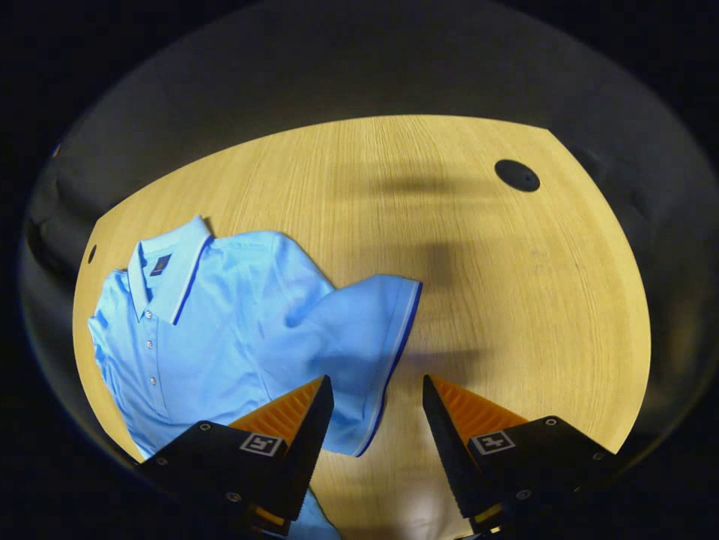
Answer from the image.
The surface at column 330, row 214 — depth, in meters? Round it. 0.20 m
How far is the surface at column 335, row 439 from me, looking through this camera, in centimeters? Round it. 13 cm
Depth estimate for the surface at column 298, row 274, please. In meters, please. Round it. 0.18 m
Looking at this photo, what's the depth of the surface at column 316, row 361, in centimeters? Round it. 15 cm
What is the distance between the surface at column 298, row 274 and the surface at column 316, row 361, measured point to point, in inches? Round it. 3 in
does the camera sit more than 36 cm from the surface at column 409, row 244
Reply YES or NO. NO
